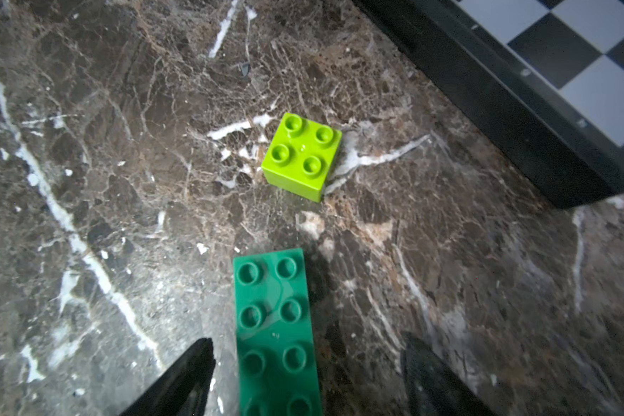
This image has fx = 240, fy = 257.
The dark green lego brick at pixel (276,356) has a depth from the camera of 0.096 m.
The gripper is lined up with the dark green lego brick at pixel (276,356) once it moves 0.012 m to the left and 0.004 m down.
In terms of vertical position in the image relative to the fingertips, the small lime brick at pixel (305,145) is further up.
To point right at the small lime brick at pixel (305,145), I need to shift 0.001 m to the left and 0.062 m up.
